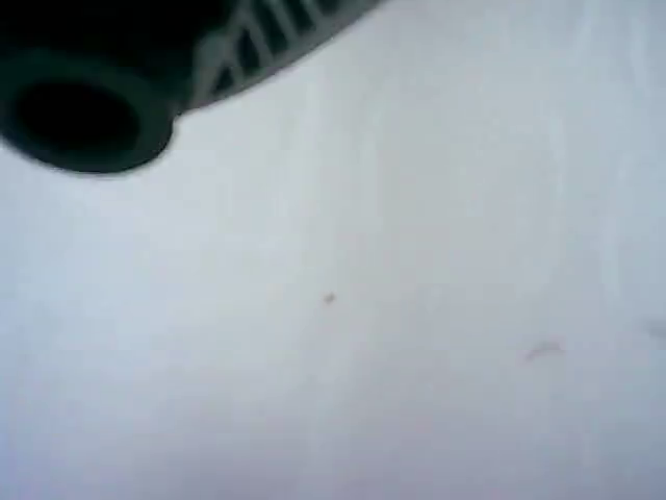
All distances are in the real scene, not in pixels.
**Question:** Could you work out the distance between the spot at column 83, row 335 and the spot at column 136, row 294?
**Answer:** 43 millimeters or so.

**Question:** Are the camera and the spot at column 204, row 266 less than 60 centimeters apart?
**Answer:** Yes.

